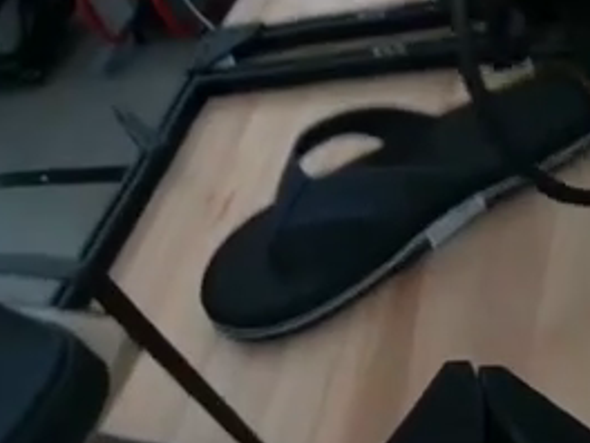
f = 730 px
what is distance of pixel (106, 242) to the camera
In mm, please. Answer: ~581mm
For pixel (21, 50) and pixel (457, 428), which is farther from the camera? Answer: Pixel (21, 50)
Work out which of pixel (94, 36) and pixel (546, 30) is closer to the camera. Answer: Pixel (546, 30)
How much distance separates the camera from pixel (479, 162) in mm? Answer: ~454mm
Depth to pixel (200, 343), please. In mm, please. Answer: ~488mm
